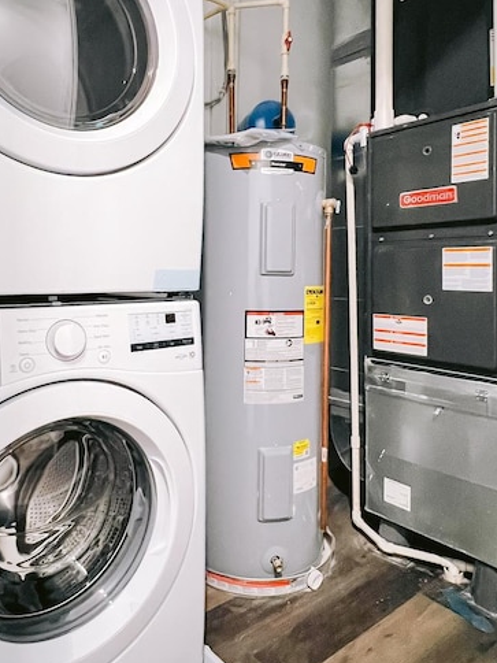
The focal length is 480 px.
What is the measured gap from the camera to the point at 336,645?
48.4 inches

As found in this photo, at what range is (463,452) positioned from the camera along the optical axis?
1.35m

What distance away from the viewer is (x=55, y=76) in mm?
785

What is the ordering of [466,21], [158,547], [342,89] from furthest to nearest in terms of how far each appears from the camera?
[342,89] → [466,21] → [158,547]

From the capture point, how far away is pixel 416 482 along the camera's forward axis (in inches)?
57.8

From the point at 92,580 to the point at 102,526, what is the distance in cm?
9

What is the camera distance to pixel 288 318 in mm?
1282

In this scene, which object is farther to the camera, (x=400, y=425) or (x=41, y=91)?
(x=400, y=425)

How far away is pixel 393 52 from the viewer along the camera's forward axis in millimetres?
1593

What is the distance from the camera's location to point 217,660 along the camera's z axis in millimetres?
1097

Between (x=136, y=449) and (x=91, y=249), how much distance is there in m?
0.37

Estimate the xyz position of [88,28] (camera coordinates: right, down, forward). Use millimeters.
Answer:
(-305, -578, 814)

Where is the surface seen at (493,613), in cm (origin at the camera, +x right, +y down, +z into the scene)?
(61, 70, 137)

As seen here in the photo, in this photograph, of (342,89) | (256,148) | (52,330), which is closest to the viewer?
(52,330)

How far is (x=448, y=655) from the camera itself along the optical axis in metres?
1.23

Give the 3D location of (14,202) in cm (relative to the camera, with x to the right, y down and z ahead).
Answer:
(-35, -20, 66)

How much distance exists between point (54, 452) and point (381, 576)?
1053 mm

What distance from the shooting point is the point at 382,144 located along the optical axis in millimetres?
1433

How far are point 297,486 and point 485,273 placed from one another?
0.74 meters

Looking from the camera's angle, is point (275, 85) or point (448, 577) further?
point (275, 85)

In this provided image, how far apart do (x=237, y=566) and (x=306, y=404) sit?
0.48 m

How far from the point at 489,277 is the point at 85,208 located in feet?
3.32

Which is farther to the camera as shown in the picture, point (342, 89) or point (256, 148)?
point (342, 89)
